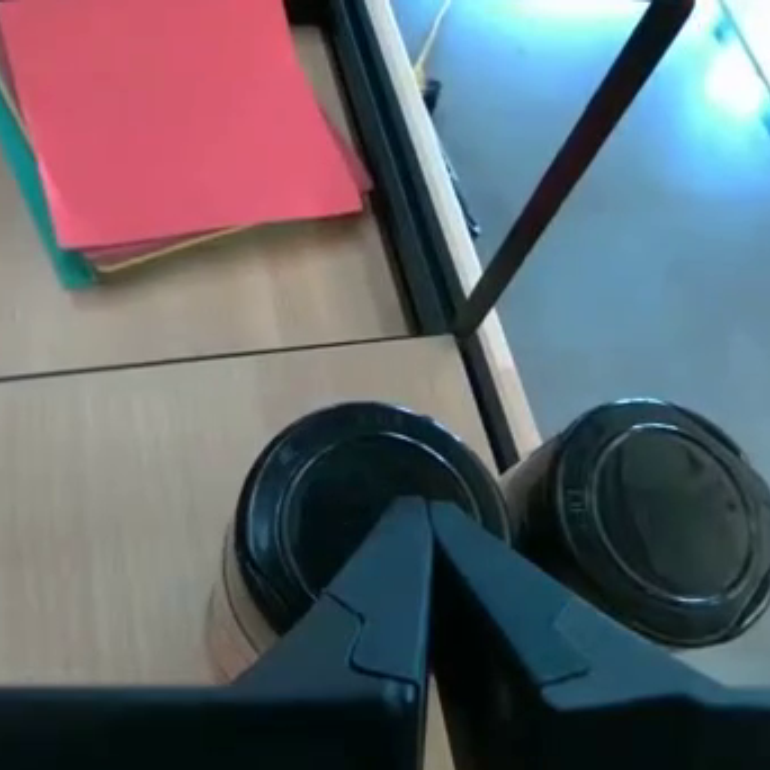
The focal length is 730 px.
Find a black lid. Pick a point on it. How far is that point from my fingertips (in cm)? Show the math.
Where the fingertips would meet: pixel (429, 534), depth ~ 10.9 cm
Black lid: pixel (361, 453), depth ~ 11.3 cm
Ahead = object depth - fingertip depth = 11.3 - 10.9 = 0.4 cm
Right of the fingertips ~ -1.0 cm
Down from the fingertips ~ -1.2 cm
Distance = sqrt(ahead**2 + right**2 + down**2) = sqrt(0.4**2 + (-1.0)**2 + (-1.2)**2) = 1.6 cm
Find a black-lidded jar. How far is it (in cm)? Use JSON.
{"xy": [642, 503], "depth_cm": 11.6}
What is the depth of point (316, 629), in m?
0.068
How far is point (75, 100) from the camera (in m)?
0.285
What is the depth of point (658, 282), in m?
1.418
